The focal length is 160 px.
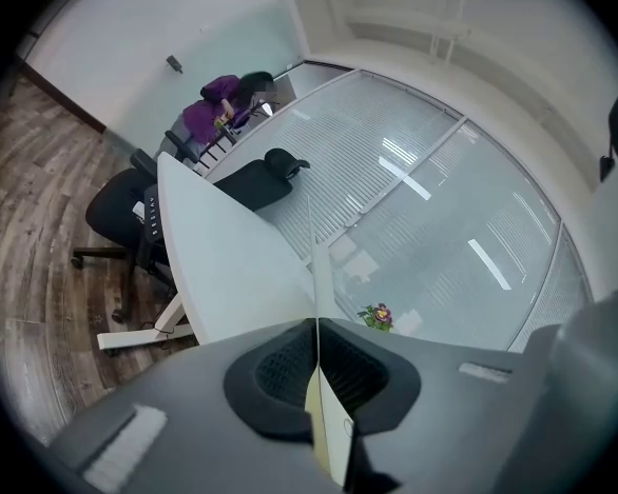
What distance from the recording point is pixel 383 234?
685 millimetres

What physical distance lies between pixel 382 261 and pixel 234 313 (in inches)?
25.20

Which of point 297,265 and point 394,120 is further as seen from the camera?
point 394,120

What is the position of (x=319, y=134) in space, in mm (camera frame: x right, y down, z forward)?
(58, -740, 899)

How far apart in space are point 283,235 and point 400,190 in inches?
25.40

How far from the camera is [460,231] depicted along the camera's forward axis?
577 millimetres

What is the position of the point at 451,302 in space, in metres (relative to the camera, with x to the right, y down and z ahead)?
(0.637, 0.261, 0.540)

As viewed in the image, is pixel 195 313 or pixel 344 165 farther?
pixel 344 165

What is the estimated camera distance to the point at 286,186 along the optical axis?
0.677 m

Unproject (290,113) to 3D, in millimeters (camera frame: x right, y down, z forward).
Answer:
(-160, -1056, 1018)

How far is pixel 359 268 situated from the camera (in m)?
0.688

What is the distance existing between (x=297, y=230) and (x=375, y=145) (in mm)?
677

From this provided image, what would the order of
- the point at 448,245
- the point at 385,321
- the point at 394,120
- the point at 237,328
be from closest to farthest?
the point at 237,328, the point at 385,321, the point at 448,245, the point at 394,120

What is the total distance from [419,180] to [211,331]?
96.2 centimetres

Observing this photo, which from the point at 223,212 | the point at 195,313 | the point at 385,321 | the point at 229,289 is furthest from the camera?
the point at 385,321

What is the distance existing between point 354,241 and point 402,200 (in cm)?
32.1

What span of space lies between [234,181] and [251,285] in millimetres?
769

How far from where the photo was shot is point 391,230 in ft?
2.223

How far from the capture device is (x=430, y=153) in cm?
68.0

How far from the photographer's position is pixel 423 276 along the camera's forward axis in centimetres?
60.2

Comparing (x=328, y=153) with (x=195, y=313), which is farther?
(x=328, y=153)

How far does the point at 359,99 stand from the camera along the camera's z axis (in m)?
0.891

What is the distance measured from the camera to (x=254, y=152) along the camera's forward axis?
39.79 inches
